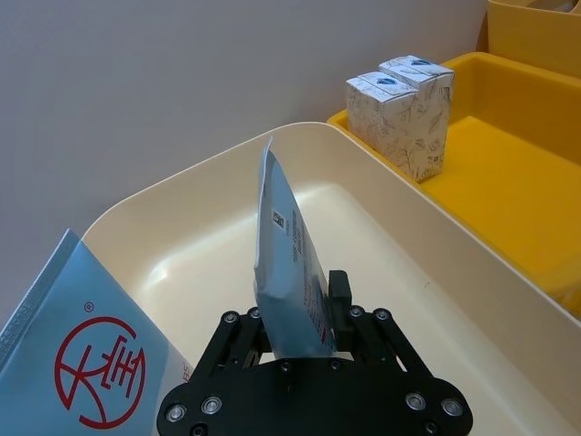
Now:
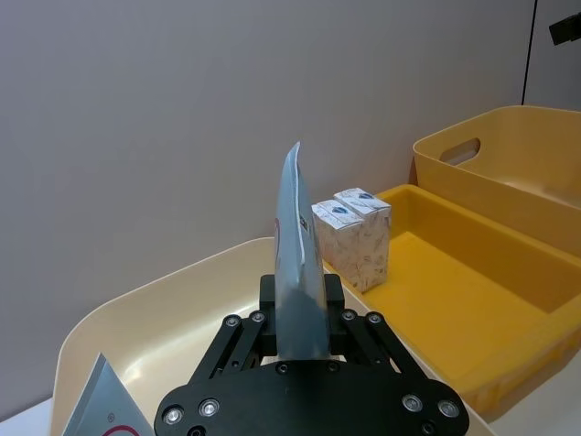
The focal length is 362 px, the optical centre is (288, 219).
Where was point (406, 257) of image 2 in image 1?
[467, 145]
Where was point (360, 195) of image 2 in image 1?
[413, 62]
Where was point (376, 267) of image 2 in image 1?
[430, 153]
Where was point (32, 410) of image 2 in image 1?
hidden
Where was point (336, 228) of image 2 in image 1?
[381, 101]
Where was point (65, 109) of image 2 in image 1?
out of view
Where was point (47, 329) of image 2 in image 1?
[67, 228]
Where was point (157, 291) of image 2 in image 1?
[178, 187]
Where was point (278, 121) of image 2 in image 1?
out of view
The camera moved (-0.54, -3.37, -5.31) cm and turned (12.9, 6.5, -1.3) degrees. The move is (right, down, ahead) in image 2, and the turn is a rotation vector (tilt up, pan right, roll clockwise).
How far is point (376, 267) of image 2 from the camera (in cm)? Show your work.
Same point in image 1: (430, 153)
Lens distortion: small
With the camera's turn undone = (430, 153) rotated by (-12.9, -6.5, 1.3) degrees = (383, 239)
Disparity in y = 239 - 267 = -28 px
Pixels from centre = 239 - 219 = 20 px
Depth = (focal length · move down - pixels from centre · move ahead) / disparity = (362 · (-3.37) - 20 · (-5.31)) / (-28) = (-1219.94 - (-106.2)) / (-28) = -1113.74 / (-28) = 39.8 cm
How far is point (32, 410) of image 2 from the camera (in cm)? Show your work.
Same point in image 1: hidden, so can't triangulate
Depth ≈ 37.2 cm
